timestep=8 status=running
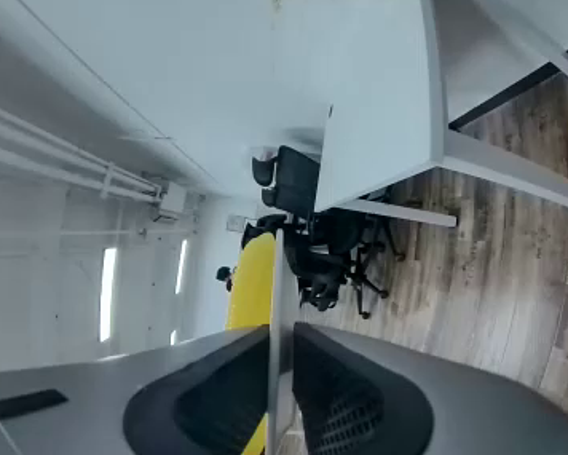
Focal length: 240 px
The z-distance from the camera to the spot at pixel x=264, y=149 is 2.25 m.
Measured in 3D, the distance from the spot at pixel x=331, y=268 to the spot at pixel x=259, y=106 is 1.32 m.
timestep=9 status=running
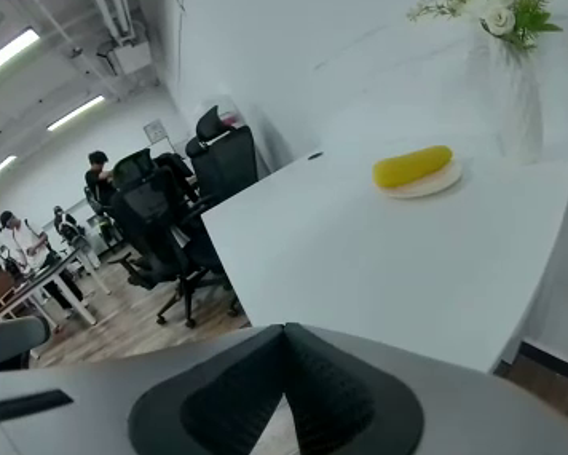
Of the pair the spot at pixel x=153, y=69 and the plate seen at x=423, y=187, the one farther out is the spot at pixel x=153, y=69.
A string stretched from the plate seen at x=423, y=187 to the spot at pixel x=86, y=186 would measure 4.15 m.
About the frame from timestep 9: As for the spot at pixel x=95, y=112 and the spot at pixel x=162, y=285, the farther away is the spot at pixel x=95, y=112.
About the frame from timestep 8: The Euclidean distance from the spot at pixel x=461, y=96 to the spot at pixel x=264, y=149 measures 1.71 m.
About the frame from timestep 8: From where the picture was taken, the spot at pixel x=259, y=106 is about 1.44 m away.
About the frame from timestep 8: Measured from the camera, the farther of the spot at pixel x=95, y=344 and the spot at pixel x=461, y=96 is the spot at pixel x=95, y=344.
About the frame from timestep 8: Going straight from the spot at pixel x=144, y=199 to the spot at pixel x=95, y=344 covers 2.43 m.
